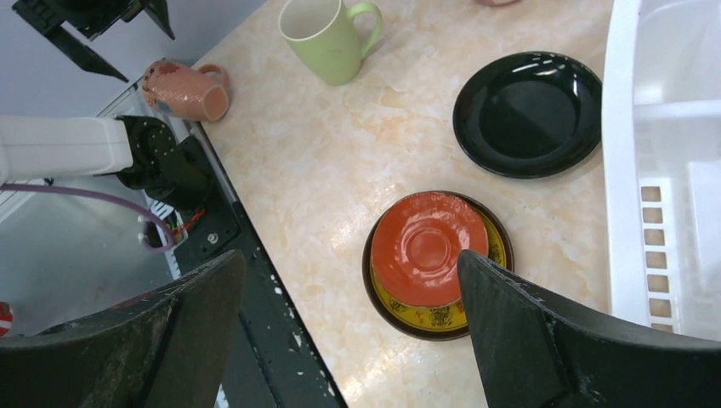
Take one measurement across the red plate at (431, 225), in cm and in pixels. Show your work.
True span ≈ 12.1 cm
Edge pixels: (395, 298), (458, 197)
Apparent span = √((458 - 395)² + (298 - 197)²) = 119 px
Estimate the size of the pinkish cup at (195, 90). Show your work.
True span ≈ 12.2 cm
Edge pixels: (142, 86), (229, 94)
Apparent span = √((229 - 142)² + (94 - 86)²) = 87 px
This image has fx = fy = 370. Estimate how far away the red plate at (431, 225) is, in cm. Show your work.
Distance = focal length × true span / apparent span = 370 × 12.1 / 119 = 37.6 cm
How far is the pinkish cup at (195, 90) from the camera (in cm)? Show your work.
Distance = focal length × true span / apparent span = 370 × 12.2 / 87 = 51.9 cm
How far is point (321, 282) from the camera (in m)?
0.42
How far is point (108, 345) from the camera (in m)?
0.07
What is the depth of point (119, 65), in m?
0.64
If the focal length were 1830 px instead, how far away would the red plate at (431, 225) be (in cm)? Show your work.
Distance = focal length × true span / apparent span = 1830 × 12.1 / 119 = 186.1 cm
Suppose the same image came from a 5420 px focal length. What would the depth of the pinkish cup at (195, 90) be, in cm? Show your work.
Distance = focal length × true span / apparent span = 5420 × 12.2 / 87 = 760.0 cm
